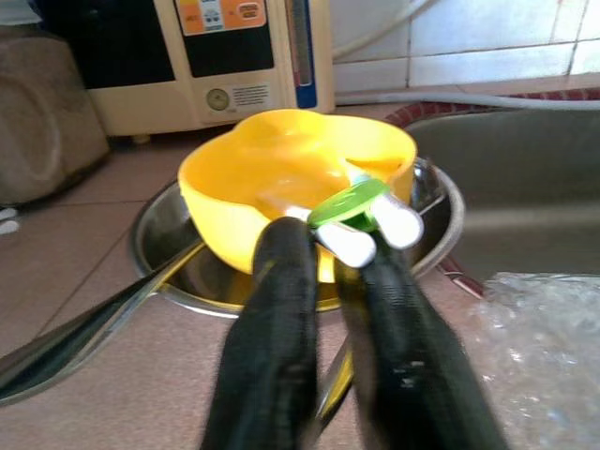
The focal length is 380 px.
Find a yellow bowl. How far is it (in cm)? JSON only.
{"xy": [288, 154], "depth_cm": 23.2}
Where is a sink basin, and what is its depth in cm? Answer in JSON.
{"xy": [523, 168], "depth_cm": 42.3}
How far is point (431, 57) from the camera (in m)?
0.458
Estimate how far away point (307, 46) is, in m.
0.310
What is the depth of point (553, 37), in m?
0.440
